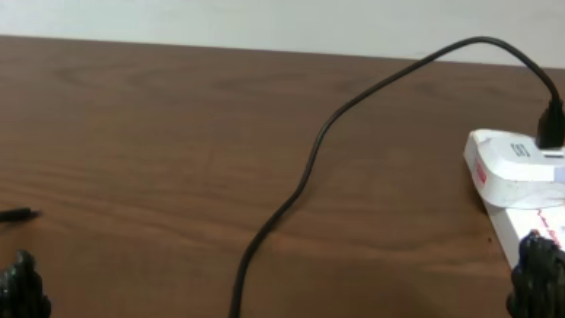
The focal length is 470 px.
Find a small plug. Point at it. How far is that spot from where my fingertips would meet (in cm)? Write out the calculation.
Where the fingertips would meet: pixel (266, 299), depth ≈ 9.5 cm
Small plug: pixel (552, 123), depth ≈ 32.9 cm
Ahead = object depth − fingertip depth = 32.9 − 9.5 = 23.4 cm
Right of the fingertips ≈ 20.0 cm
Down from the fingertips ≈ -3.7 cm
Total distance = √(ahead² + right² + down²) = √(23.4² + 20.0² + (-3.7)²) = 31.0 cm
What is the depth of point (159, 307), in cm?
28.4
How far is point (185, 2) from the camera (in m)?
0.60
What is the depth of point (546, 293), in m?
0.08
